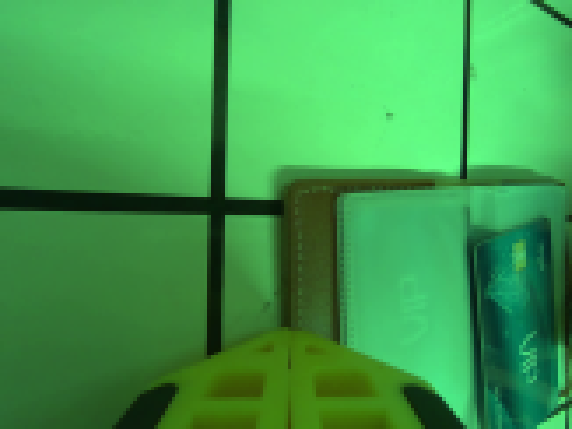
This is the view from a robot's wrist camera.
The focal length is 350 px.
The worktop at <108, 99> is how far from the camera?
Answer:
7.3 cm
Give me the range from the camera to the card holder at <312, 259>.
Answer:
9.3 cm
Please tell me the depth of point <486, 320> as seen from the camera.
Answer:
12.2 cm
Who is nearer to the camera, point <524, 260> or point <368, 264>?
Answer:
point <368, 264>
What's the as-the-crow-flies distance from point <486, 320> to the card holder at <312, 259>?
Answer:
7.4 cm
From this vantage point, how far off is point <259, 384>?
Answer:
7.1 cm
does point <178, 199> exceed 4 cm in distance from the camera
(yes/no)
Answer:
yes
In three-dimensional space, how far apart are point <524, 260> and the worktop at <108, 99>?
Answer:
14.8 cm
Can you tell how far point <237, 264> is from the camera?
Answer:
8.8 cm
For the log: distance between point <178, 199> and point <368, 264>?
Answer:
5.4 cm
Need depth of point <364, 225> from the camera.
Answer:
9.8 cm
